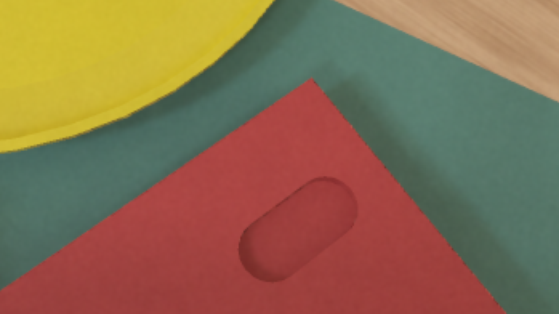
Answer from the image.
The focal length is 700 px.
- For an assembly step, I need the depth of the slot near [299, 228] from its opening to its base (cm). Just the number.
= 0.3
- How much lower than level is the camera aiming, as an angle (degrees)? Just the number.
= 71
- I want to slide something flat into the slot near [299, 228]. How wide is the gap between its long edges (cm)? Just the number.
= 1.4
